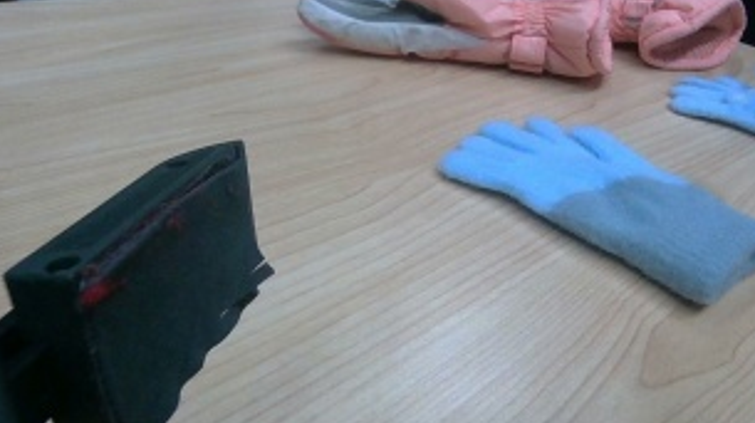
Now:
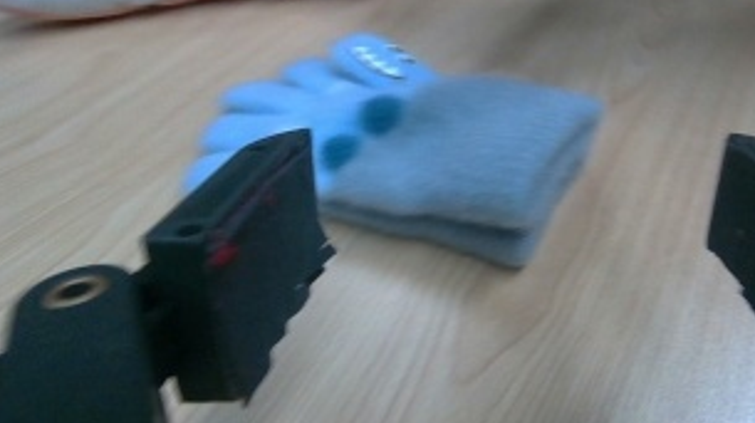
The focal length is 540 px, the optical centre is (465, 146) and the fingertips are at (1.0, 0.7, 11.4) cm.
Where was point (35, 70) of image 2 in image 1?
[327, 76]
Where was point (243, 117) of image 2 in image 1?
[495, 144]
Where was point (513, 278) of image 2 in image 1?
[699, 326]
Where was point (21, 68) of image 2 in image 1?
[318, 72]
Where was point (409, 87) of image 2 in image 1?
[631, 170]
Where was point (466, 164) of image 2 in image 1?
[665, 239]
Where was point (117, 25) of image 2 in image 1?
[384, 62]
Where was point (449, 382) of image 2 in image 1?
[635, 382]
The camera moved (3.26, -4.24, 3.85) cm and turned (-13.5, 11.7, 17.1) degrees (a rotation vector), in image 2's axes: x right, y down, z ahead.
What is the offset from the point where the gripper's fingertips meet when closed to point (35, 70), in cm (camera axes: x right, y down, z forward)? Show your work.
Match in image 1: (327, 76)
Lens distortion: small
Without the rotation = (327, 76) rotated by (13.5, -11.7, -17.1) degrees = (153, -1)
Shift in x = 153 - 35 = 118 px
Pixels from centre = 153 - 465 = -312 px
Depth = (focal length * move right - pixels from centre * move ahead) / shift = (540 * 3.26 - (-312) * 3.85) / 118 = (1760.4 - (-1201.2)) / 118 = 2961.6 / 118 = 25.1 cm
Right of the camera ~ -20.2 cm
Down from the camera ~ -3.6 cm
Offset = (right, down, depth) - fingertips = (-20.2, -3.6, 25.1) - (1.0, 0.7, 11.4) = (-21.2, -4.3, 13.7) cm
Between the fingers? no
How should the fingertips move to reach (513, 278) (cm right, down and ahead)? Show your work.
Match in image 1: (699, 326)
Lens distortion: small
Without the rotation = (699, 326) rotated by (13.5, -11.7, -17.1) degrees = (592, 134)
Shift in y = 134 - 278 = -144 px
Pixels from centre = 134 - 146 = -12 px
Depth = (focal length * move down - pixels from centre * move ahead) / shift = (540 * (-4.24) - (-12) * 3.85) / (-144) = (-2289.6 - (-46.2)) / (-144) = -2243.4 / (-144) = 15.6 cm
Right of the camera = (x - centre x) * depth / focal length = (513 - 465) * 15.6 / 540 = 1.4 cm
Down from the camera = (y - centre y) * depth / focal length = (278 - 146) * 15.6 / 540 = 3.8 cm
Offset = (right, down, depth) - fingertips = (1.4, 3.8, 15.6) - (1.0, 0.7, 11.4) = (0.4, 3.1, 4.2) cm
Between the fingers? no
